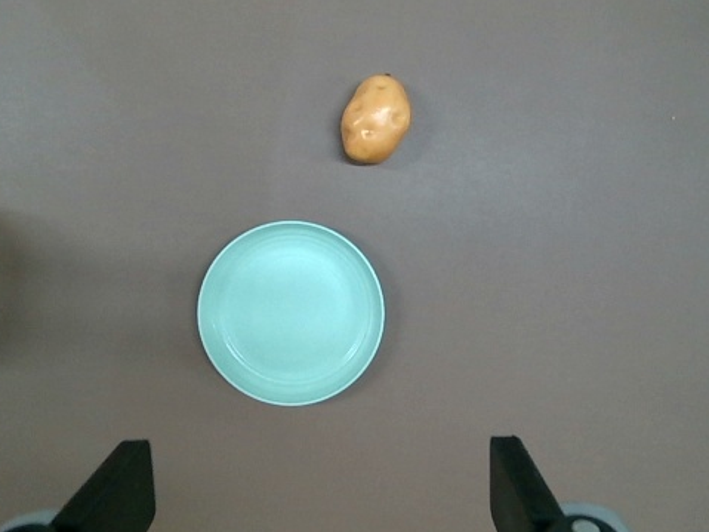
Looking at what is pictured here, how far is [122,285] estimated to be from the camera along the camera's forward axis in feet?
2.057

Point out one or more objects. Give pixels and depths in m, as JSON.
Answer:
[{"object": "nearby green plate", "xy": [292, 313], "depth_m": 0.624}]

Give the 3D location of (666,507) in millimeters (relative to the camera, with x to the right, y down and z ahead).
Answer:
(361, 278, 662)

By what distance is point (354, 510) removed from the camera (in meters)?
0.655

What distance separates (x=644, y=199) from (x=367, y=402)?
0.384 meters

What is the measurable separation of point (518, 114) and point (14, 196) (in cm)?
55.7

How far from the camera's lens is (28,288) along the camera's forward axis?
2.052ft

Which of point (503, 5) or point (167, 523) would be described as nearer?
point (503, 5)

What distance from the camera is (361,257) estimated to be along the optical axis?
0.609 metres

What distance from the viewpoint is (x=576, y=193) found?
0.626 metres

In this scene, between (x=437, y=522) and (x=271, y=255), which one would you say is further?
(x=437, y=522)

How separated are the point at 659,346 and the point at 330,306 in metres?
0.375

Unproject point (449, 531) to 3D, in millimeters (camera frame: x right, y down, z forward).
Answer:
(108, 301, 659)

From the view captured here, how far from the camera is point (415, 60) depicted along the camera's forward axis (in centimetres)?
60.9

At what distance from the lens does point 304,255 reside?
2.027 feet

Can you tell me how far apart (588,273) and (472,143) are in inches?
7.69

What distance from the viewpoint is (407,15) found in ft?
1.984
